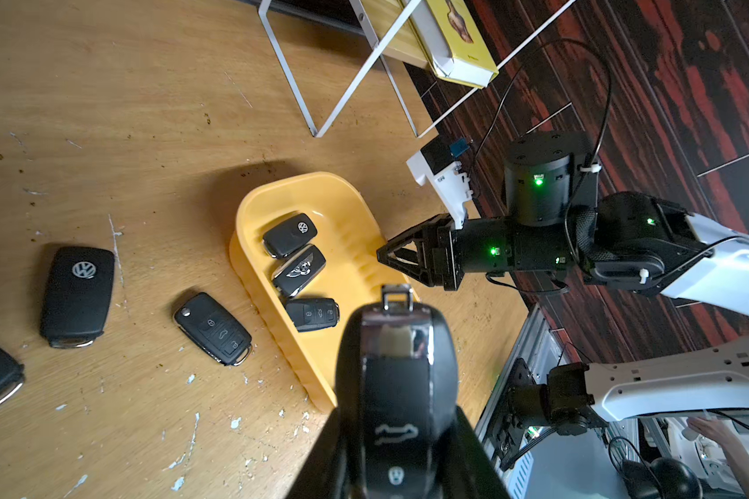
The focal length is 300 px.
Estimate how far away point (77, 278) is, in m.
0.217
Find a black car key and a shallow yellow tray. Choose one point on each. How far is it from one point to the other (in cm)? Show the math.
Black car key: pixel (207, 322), depth: about 26.0 cm
Shallow yellow tray: pixel (319, 195), depth: about 37.9 cm
Gap in the image plane: about 14.3 cm
Depth gap = 37.9 - 26.0 = 11.9 cm
Total distance = sqrt(gap in the image plane^2 + depth gap^2) = sqrt(14.3^2 + 11.9^2) = 18.6 cm
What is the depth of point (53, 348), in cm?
20.8
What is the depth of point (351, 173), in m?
0.482
